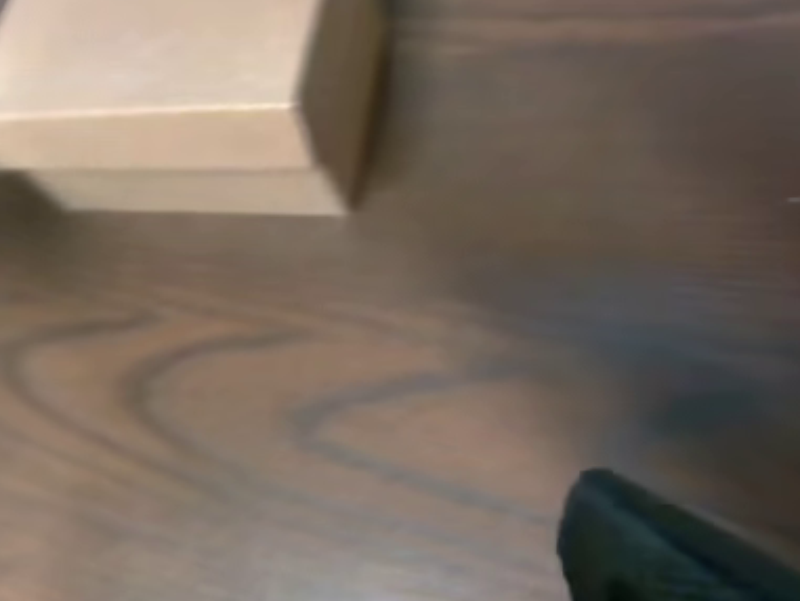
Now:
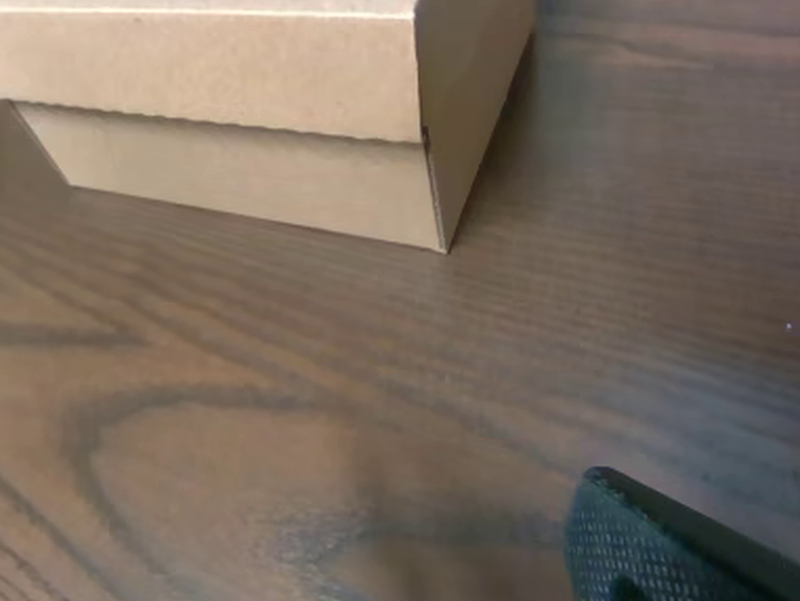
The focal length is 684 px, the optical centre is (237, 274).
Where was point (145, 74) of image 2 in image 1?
[126, 146]
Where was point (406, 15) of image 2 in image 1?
[294, 103]
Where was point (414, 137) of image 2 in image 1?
[312, 164]
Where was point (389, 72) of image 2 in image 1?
[287, 132]
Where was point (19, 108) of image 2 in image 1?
[32, 172]
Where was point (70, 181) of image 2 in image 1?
[70, 208]
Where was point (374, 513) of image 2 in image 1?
[333, 395]
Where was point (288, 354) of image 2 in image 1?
[260, 307]
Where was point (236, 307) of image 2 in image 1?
[217, 282]
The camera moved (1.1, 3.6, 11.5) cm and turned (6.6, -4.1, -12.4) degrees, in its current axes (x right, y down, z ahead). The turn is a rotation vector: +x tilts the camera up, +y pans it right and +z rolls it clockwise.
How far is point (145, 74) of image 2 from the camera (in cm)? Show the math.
Match in image 1: (126, 146)
Lens distortion: small
With the camera's turn undone = (126, 146) rotated by (-6.6, 4.1, 12.4) degrees = (198, 211)
Disparity in y = 211 - 74 = 137 px
Pixels from centre = 211 - 274 = -63 px
Depth = (focal length * move down - pixels from centre * move ahead) / disparity = (684 * 3.6 - (-63) * 11.5) / 137 = (2462.4 - (-724.5)) / 137 = 3186.9 / 137 = 23.3 cm
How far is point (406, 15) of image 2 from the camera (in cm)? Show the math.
Match in image 1: (294, 103)
Lens distortion: small
With the camera's turn undone = (294, 103) rotated by (-6.6, 4.1, 12.4) degrees = (368, 204)
Disparity in y = 204 - 15 = 189 px
Pixels from centre = 204 - 274 = -70 px
Depth = (focal length * move down - pixels from centre * move ahead) / disparity = (684 * 3.6 - (-70) * 11.5) / 189 = (2462.4 - (-805)) / 189 = 3267.4 / 189 = 17.3 cm
